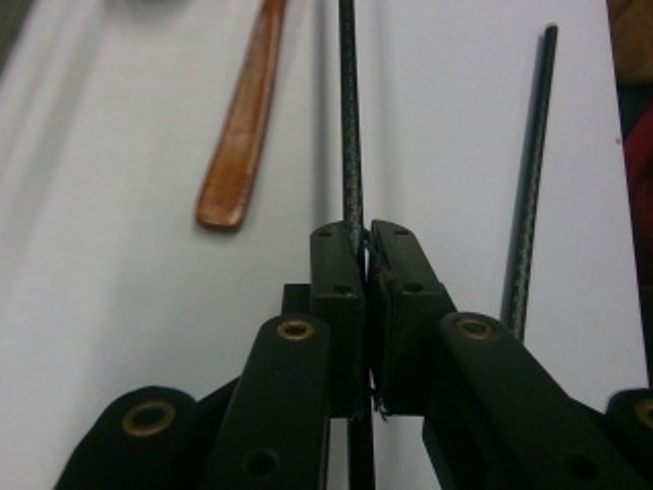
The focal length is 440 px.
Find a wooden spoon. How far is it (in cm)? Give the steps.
Position in the image: (227, 186)
Opposite edges: (228, 108), (266, 119)
Apparent size = sqrt((266 - 228)^2 + (119 - 108)^2) = 40 px
Physical size ≈ 1.4 cm
Depth = focal length * physical size / apparent size = 440 * 1.4 / 40 = 15.4 cm
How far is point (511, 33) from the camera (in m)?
0.16
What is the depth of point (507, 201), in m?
0.14
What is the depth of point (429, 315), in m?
0.08
